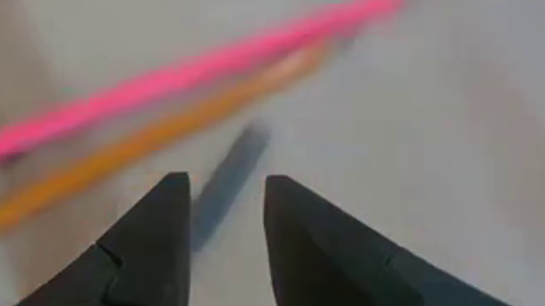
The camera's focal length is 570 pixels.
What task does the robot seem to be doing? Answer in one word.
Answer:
Picking
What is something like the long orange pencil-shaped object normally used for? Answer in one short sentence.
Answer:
If it is a pencil, it is used for writing or drawing.
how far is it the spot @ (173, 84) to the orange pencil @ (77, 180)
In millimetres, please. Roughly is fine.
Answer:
42
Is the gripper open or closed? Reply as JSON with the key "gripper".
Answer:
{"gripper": "open"}
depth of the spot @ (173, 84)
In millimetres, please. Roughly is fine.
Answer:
176
